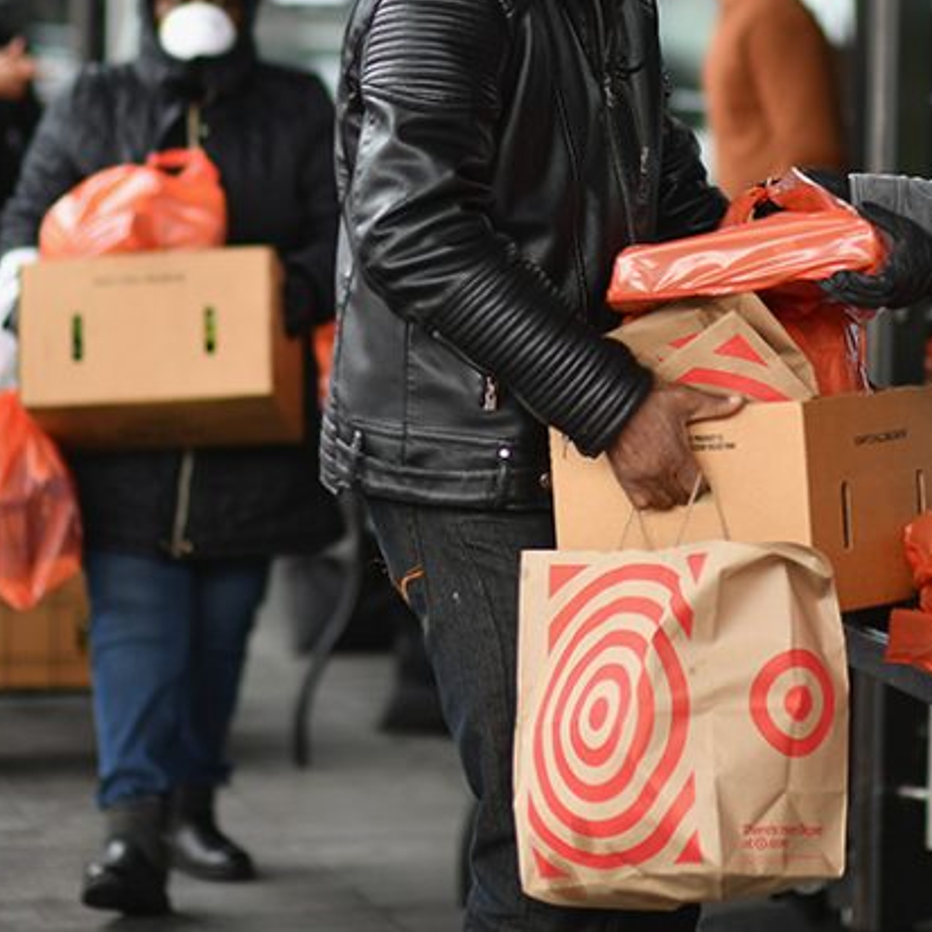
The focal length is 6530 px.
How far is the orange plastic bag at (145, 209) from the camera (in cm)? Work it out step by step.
Edges: (40, 225), (227, 212)
Physical size ~ 32.5 cm
Size in pixels = sqrt((227 - 40)**2 + (225 - 212)**2) = 187 px
Distance from the camera = focal length * physical size / size in pixels = 6530 * 32.5 / 187 = 1134.9 cm
